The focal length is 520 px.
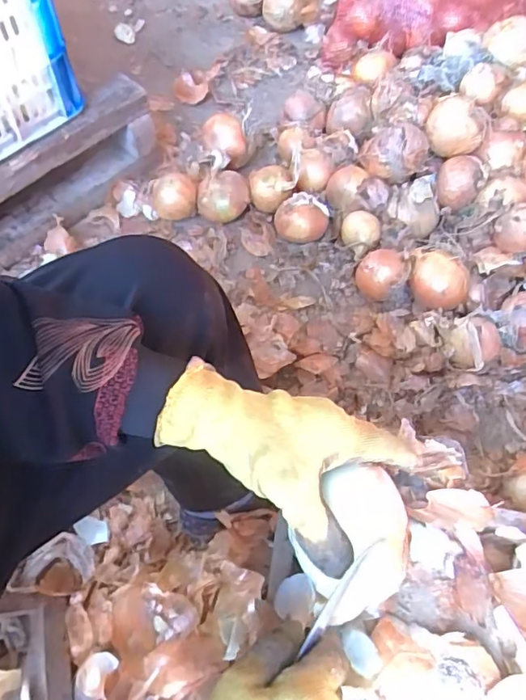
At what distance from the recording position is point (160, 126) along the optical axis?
102.6 cm

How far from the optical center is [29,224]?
829 millimetres

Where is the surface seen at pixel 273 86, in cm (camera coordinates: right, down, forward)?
(2.3, -55.3, 109.1)

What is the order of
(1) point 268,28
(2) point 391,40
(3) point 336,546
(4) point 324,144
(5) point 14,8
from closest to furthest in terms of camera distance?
(3) point 336,546
(5) point 14,8
(4) point 324,144
(2) point 391,40
(1) point 268,28

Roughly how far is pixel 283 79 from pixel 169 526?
0.915 m

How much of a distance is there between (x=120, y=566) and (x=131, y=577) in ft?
0.082

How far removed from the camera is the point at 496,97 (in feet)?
2.728

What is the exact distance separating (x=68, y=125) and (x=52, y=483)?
65.0 cm

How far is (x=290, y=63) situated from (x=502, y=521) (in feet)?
3.452

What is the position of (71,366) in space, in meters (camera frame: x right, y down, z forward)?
(-0.099, 0.009, 0.269)

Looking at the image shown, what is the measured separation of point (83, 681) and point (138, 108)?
80.6 centimetres

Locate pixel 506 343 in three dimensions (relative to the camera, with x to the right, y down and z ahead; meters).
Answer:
(0.348, -0.009, 0.741)

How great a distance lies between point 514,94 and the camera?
81.6 centimetres

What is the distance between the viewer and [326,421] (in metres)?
0.312

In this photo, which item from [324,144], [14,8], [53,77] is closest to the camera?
[14,8]

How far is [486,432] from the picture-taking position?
0.721 metres

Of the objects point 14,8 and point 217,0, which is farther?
point 217,0

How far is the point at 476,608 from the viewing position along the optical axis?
348 mm

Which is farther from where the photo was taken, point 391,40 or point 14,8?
point 391,40

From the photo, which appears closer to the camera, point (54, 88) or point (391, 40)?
point (54, 88)

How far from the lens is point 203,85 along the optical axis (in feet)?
3.386

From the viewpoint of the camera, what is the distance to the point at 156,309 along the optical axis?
32.7cm

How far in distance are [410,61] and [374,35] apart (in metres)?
0.139
